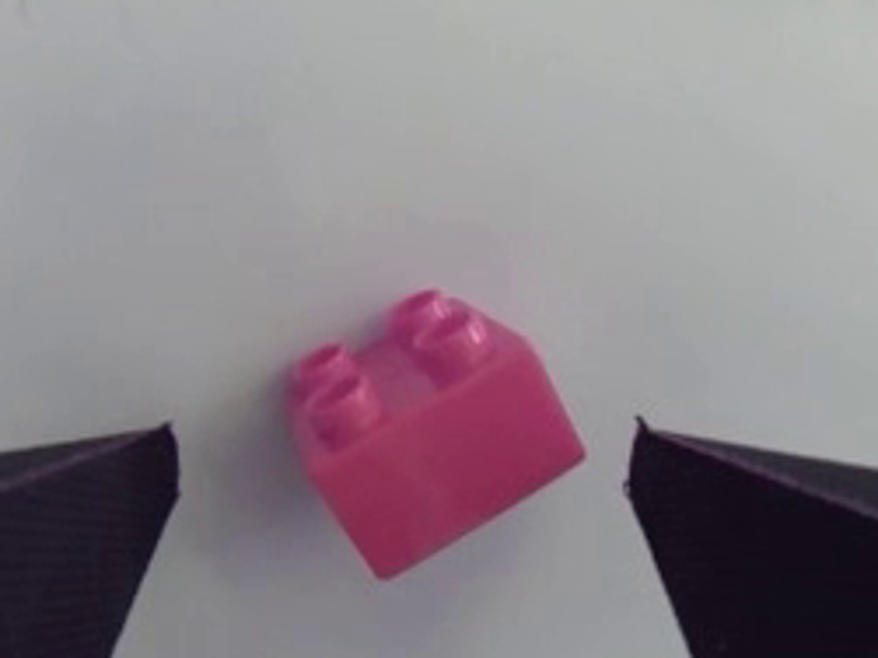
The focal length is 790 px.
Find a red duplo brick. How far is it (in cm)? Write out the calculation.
Pixel: (435, 432)
Edge pixels: (317, 487), (536, 355)
Apparent size = sqrt((536 - 317)**2 + (487 - 355)**2) = 256 px
Real size ~ 3.4 cm
Distance = focal length * real size / apparent size = 790 * 3.4 / 256 = 10.5 cm
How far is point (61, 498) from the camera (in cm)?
8.3
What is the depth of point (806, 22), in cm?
14.1
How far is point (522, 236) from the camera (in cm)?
13.2
